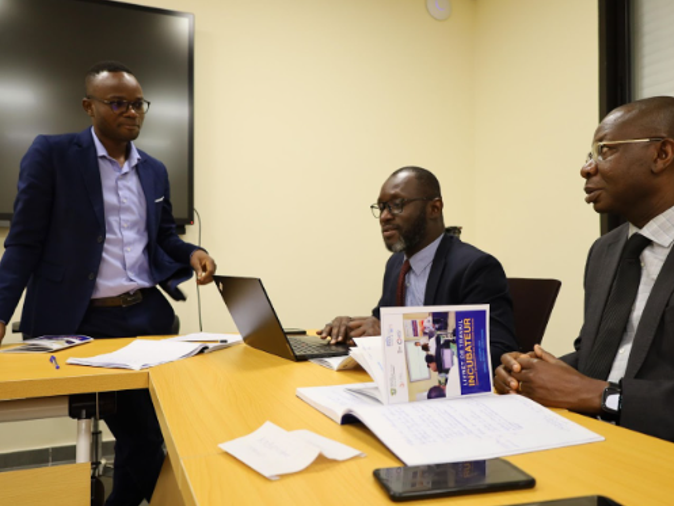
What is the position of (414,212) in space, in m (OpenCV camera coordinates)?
(0.28, -0.15, 2.00)

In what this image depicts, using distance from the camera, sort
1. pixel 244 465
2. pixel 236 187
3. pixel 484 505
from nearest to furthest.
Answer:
1. pixel 484 505
2. pixel 244 465
3. pixel 236 187

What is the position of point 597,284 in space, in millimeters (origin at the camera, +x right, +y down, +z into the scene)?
(744, 89, 1546)

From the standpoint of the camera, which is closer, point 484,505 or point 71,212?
point 484,505

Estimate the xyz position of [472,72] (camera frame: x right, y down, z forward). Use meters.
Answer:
(1.01, -1.35, 4.07)

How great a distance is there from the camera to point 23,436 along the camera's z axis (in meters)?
2.92

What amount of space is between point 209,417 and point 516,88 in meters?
3.33

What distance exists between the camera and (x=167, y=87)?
3.15 meters

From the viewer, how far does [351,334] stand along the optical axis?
1706 mm

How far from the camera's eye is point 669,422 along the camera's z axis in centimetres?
100

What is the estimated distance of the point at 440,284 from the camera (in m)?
1.83

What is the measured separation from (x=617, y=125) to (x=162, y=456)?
1.88 metres

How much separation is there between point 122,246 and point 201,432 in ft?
4.47

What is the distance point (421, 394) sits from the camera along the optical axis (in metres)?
1.02

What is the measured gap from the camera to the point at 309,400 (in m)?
1.06

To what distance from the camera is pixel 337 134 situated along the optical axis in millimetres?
3628

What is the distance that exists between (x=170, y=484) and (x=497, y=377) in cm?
104

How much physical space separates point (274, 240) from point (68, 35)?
1.56m

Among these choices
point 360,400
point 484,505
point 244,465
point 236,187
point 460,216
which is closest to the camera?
point 484,505

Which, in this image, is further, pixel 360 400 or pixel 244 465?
pixel 360 400

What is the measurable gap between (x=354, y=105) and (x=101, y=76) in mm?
1921

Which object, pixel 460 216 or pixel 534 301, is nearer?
pixel 534 301

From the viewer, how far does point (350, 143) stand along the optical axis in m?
3.66
